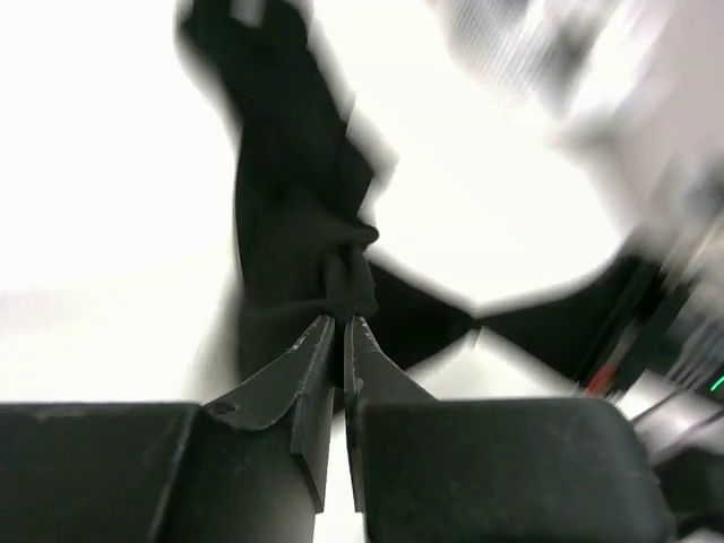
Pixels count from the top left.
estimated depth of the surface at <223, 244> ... 435 millimeters
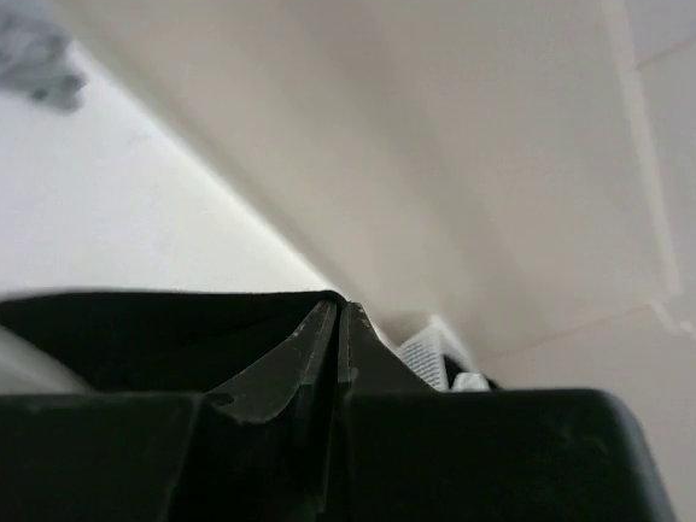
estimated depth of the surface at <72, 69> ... 467 millimeters
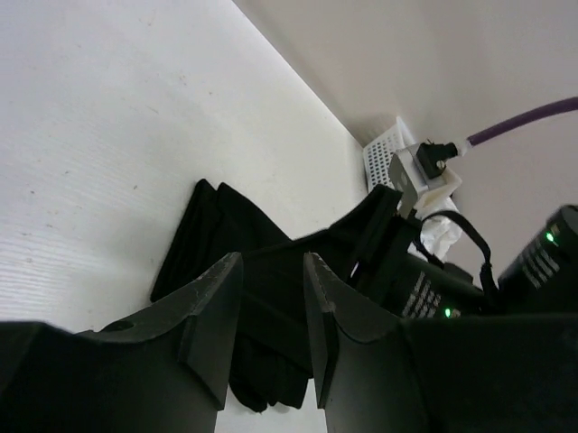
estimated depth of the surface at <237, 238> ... 363 millimeters
